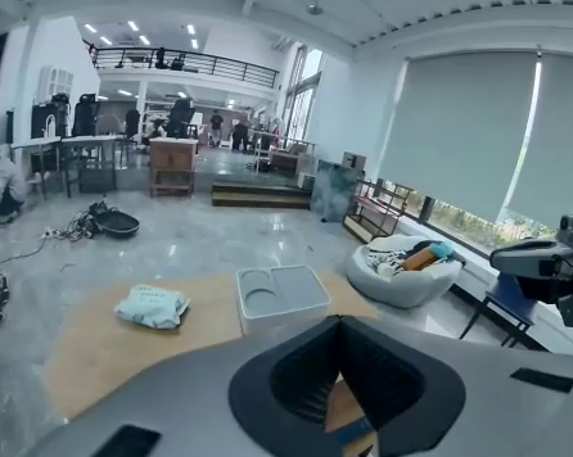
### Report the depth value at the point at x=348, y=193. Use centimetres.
The distance from the camera to the point at x=348, y=193 is 255.5 cm.

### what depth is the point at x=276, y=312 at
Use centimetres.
The point at x=276, y=312 appears at a camera distance of 51.7 cm.

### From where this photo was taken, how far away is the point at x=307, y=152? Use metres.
In camera coordinates, the point at x=307, y=152 has a depth of 4.065 m.

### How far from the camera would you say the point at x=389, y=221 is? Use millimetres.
The point at x=389, y=221 is at a depth of 2132 mm.

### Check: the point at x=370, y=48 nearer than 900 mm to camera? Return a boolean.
false

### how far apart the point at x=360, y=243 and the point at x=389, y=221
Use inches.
Measured in 3D, the distance from the point at x=360, y=243 to the point at x=389, y=221 is 18.1 in.

